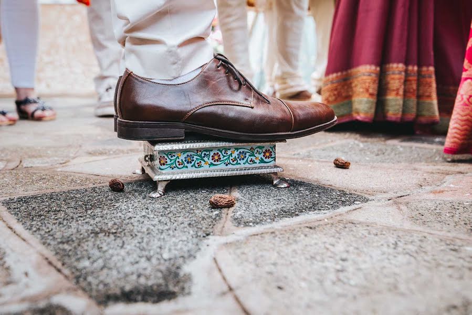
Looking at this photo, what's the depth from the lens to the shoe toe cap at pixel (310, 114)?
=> 800 millimeters.
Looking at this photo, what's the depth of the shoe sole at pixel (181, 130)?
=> 740 millimeters.
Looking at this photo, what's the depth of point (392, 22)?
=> 1170 millimeters.
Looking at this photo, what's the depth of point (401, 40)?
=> 1155 millimeters.
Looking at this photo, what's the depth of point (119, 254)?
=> 580 millimeters.
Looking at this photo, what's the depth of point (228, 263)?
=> 568 millimeters.
